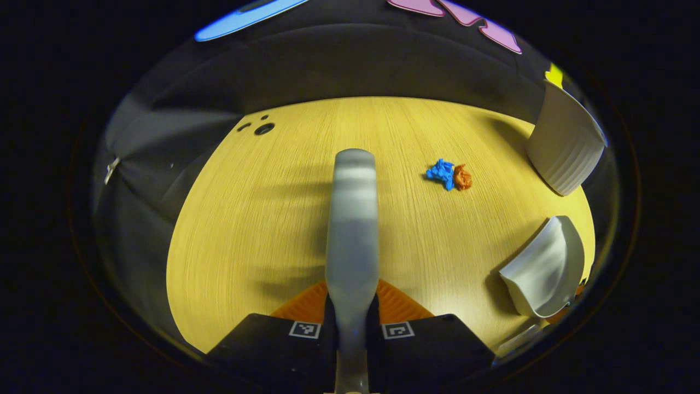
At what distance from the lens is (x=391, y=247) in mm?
184

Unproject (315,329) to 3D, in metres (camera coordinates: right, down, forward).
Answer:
(-0.017, 0.071, 0.062)

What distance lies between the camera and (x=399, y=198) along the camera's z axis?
21.8 cm

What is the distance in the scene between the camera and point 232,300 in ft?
0.483

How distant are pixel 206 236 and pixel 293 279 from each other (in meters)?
0.169

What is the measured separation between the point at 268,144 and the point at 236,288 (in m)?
0.296

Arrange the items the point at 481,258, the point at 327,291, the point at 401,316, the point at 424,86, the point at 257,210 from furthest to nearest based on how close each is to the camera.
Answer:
the point at 424,86, the point at 257,210, the point at 481,258, the point at 327,291, the point at 401,316

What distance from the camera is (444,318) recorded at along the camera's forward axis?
63 mm

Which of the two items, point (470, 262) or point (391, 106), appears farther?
point (391, 106)

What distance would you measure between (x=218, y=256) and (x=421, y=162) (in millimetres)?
342

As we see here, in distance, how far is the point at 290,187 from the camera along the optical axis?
24.1cm

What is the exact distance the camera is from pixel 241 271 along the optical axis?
0.563ft

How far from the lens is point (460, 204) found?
20.5 centimetres

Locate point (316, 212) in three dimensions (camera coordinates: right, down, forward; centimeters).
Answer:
(-4.2, 1.6, 21.6)

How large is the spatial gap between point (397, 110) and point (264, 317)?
45.2cm

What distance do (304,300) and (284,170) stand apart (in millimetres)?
223

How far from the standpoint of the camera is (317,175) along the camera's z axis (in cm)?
25.0

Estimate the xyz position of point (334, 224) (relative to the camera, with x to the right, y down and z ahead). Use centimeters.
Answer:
(-1.0, 1.8, 12.0)

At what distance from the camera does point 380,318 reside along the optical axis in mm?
79

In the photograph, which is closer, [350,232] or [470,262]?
[350,232]

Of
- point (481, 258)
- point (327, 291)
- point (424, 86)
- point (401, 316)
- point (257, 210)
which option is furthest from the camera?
point (424, 86)

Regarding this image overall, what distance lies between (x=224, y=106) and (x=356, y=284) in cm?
58.2

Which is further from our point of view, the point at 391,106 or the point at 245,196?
the point at 391,106
